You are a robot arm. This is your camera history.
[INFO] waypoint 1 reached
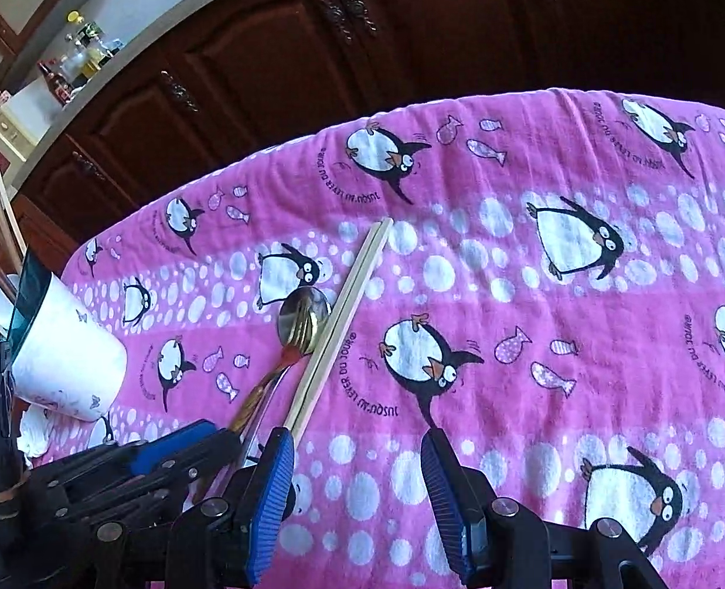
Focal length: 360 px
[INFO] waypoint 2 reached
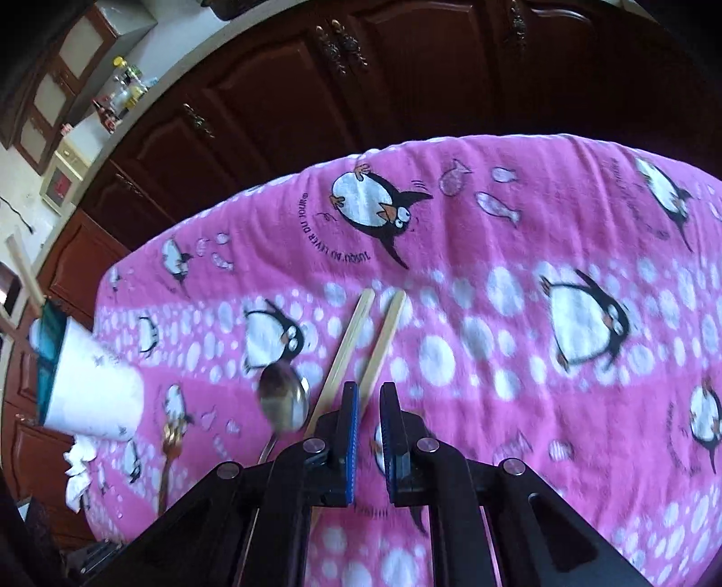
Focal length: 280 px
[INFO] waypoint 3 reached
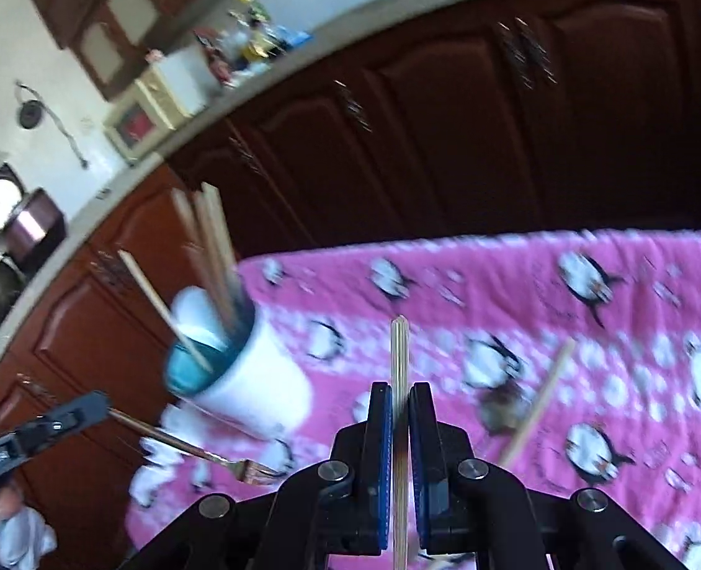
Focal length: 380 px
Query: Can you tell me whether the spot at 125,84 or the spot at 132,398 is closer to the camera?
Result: The spot at 132,398.
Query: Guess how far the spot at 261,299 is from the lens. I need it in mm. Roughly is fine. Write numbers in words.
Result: Five hundred ten millimetres.
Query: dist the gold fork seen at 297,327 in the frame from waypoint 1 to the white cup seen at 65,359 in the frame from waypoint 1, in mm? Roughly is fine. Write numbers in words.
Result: Two hundred three millimetres.
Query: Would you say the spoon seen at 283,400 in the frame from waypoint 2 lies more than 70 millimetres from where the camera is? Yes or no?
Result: Yes.
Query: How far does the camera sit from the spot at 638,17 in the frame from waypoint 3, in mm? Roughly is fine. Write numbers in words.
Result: Four hundred twenty-six millimetres.
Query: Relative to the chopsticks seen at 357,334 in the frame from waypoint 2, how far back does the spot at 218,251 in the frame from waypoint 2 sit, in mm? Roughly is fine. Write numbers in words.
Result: Thirty-seven millimetres.
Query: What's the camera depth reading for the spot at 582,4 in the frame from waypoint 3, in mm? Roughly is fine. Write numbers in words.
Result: Four hundred sixty-nine millimetres.
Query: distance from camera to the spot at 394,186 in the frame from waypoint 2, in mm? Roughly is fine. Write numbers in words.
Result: One hundred thirty-seven millimetres.
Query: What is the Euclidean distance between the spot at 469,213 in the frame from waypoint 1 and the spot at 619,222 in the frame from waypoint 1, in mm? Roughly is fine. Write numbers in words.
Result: Ninety-three millimetres.
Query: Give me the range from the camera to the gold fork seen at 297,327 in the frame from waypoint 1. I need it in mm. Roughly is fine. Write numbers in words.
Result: Two hundred eleven millimetres.
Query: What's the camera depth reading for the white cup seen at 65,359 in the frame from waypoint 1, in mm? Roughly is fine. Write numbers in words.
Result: Two hundred seventeen millimetres.
